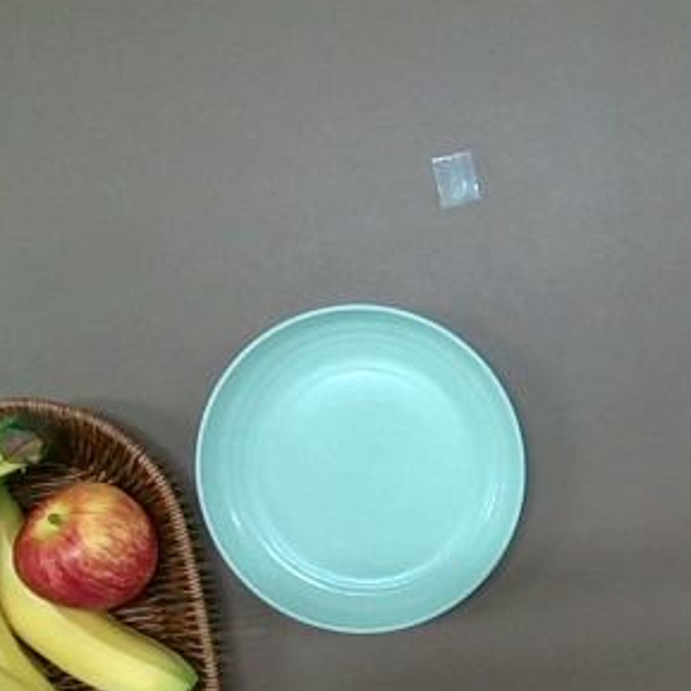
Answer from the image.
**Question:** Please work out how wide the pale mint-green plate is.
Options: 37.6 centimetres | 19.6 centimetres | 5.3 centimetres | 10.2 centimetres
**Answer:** 19.6 centimetres

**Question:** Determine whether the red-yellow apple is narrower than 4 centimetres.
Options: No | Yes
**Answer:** No

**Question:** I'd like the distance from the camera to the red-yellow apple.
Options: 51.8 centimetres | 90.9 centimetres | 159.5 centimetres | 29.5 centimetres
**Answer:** 51.8 centimetres

